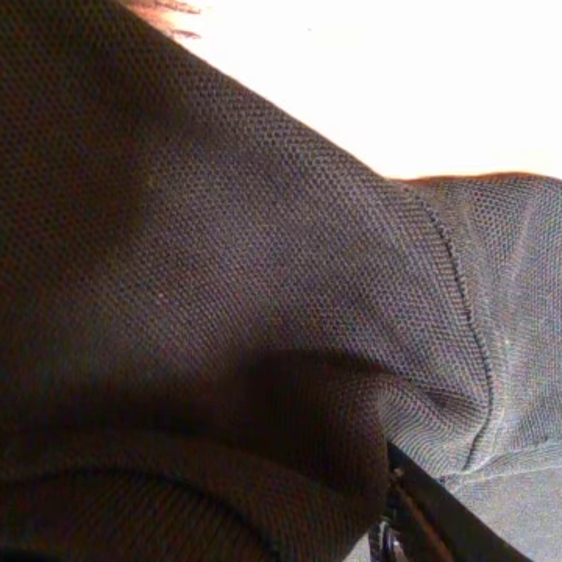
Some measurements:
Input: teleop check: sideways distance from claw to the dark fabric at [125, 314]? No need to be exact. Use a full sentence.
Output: Laterally, the dark fabric at [125, 314] lies away from the gripper tips by 2 cm to the left.
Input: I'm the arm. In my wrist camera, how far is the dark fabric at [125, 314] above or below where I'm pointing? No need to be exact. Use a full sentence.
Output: In the eye-in-hand camera, the up/down gap between the gripper's aim and the dark fabric at [125, 314] is 3 cm up.
